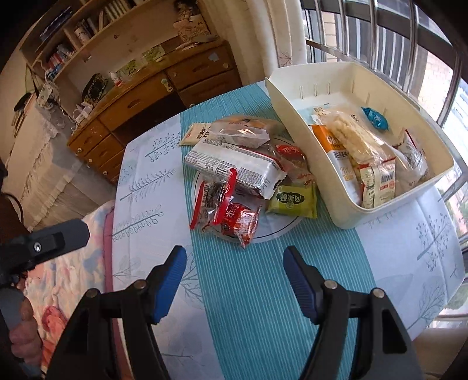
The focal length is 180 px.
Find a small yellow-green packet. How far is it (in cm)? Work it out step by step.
Position in the image: (291, 201)
Opposite edges: (291, 185), (291, 215)
Size in pixels = 215 − 185 = 30 px
Actual size ≈ 4.2 cm
Distance from the camera = focal length × actual size ÷ size in pixels = 180 × 4.2 ÷ 30 = 25.2 cm
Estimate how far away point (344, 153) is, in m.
0.19
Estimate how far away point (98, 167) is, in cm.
103.3
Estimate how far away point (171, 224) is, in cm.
29.1
